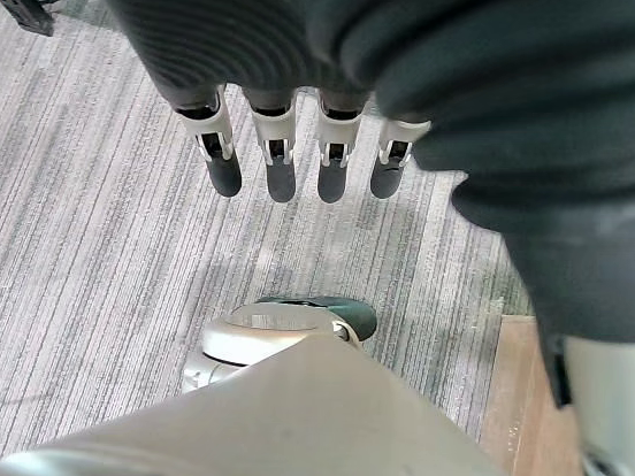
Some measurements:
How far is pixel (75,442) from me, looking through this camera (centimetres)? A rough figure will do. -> Roughly 10 cm from the viewpoint.
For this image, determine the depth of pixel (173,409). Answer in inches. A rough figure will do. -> Estimated at 5 in.
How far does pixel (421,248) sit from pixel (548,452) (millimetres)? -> 284 mm or so.
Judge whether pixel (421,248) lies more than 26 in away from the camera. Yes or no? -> No.
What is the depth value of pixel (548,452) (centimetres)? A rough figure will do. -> 40 cm or so.
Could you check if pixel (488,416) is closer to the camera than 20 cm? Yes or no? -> No.
